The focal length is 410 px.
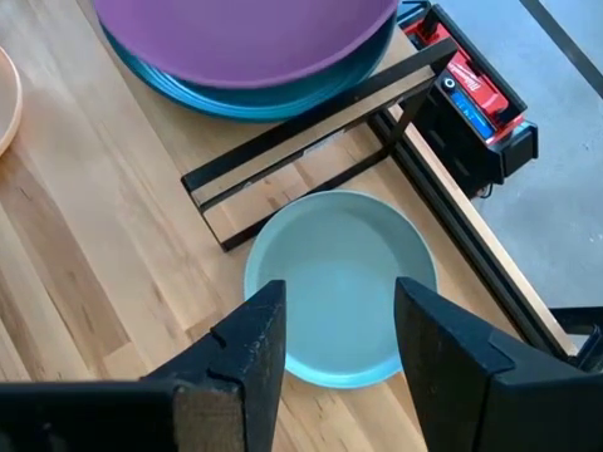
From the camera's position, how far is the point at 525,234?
1.37 metres

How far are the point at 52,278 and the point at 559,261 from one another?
1478 mm

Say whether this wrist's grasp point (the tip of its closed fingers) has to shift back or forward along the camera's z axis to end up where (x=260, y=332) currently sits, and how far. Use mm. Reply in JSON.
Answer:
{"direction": "back", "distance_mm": 36}

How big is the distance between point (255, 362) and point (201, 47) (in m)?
0.27

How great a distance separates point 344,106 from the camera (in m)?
0.26

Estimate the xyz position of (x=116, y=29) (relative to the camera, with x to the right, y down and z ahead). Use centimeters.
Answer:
(-11.5, -12.1, 25.1)

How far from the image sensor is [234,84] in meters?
0.25

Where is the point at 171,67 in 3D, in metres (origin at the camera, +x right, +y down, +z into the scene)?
(-0.082, -0.100, 0.257)

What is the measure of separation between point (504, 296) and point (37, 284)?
0.45 metres

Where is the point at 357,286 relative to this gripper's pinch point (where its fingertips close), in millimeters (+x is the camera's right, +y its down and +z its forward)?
(44, 42, 297)

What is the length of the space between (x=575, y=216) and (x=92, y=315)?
155.3 centimetres

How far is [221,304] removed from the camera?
0.39 metres

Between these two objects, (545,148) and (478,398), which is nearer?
(478,398)

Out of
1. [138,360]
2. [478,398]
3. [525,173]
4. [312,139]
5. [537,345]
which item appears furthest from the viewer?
[525,173]

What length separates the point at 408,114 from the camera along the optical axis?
0.36m

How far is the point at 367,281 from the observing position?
0.41m

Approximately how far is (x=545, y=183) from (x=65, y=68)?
149.3 cm

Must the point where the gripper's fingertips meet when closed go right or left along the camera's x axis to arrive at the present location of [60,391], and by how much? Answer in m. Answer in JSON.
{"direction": "left", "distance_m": 0.032}

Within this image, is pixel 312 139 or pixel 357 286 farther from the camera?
pixel 357 286

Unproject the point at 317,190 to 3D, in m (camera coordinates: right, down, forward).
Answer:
(0.016, -0.037, 0.426)

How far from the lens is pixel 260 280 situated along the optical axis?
39.7 cm

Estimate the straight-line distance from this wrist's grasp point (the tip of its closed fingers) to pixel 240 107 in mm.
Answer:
182

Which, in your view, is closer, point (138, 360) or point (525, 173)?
point (138, 360)

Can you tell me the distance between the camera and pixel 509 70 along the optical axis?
1537 mm

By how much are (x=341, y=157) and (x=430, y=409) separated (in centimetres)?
37.6

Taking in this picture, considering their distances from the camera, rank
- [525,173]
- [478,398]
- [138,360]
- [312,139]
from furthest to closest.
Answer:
[525,173] → [138,360] → [312,139] → [478,398]

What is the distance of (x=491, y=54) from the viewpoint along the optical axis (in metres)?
1.55
